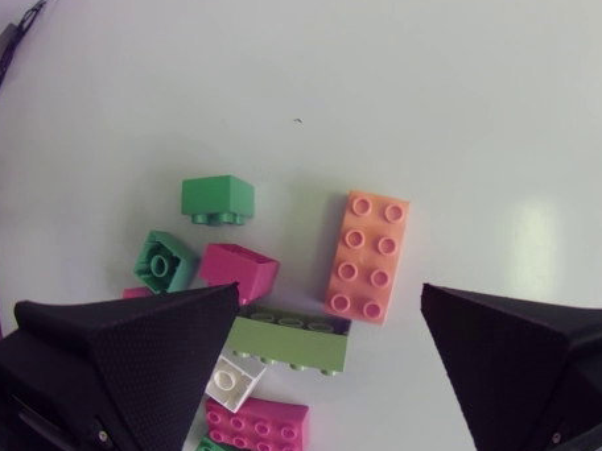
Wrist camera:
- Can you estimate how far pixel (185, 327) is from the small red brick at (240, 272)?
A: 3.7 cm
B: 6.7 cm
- B
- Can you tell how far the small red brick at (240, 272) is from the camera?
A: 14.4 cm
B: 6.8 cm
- A
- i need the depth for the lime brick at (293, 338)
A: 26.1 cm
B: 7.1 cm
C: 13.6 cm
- C
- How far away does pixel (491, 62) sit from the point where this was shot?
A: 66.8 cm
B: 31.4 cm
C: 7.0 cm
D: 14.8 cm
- D
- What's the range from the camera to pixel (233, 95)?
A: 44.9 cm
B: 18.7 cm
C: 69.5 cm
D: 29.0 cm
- B
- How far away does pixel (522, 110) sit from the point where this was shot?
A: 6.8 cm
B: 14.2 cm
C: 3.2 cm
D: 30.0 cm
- B
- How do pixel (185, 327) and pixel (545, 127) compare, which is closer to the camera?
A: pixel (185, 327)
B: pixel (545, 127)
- A
